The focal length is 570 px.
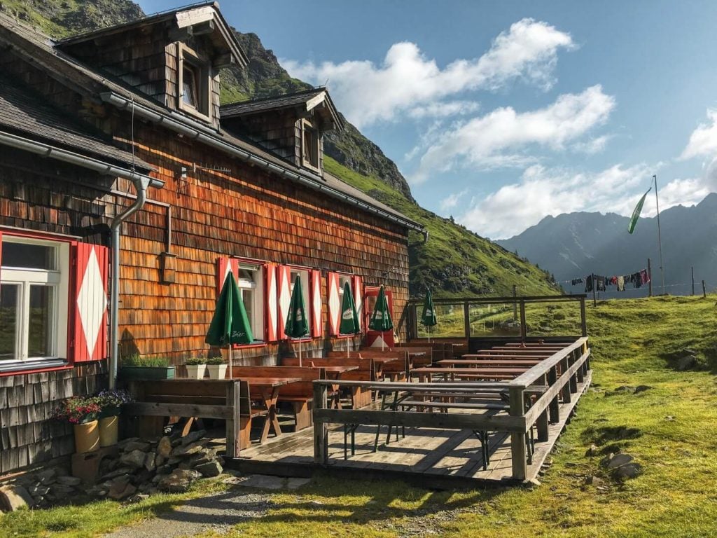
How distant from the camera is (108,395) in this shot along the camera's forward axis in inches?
272

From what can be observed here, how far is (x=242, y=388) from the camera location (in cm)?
696

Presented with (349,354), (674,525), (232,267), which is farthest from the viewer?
(349,354)

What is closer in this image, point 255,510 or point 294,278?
point 255,510

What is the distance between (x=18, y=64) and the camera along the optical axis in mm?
8461

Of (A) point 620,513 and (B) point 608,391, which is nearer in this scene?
(A) point 620,513

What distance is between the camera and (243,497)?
564 centimetres

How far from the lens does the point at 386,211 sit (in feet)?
53.2

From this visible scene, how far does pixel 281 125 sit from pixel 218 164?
3.66 metres

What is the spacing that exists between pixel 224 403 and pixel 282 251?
4975 mm

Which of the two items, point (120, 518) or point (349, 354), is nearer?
point (120, 518)

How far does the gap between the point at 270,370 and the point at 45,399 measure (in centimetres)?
310

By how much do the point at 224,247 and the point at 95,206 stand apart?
2762mm

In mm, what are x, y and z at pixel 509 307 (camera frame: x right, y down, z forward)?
(9304, 2396, 35250)

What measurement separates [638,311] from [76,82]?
76.1 ft

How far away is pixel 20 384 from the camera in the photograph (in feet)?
19.9

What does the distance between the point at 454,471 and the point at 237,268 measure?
5.54 m

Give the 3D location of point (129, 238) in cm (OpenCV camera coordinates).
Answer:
(-309, -41, 772)

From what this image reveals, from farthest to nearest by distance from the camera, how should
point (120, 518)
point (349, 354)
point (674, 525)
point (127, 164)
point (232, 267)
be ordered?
1. point (349, 354)
2. point (232, 267)
3. point (127, 164)
4. point (120, 518)
5. point (674, 525)

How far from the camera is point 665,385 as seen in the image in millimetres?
12430

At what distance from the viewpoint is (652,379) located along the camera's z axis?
48.1 ft

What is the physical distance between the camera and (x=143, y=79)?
9461 mm

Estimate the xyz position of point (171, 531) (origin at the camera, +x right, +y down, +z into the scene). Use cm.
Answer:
(-159, 222, 484)
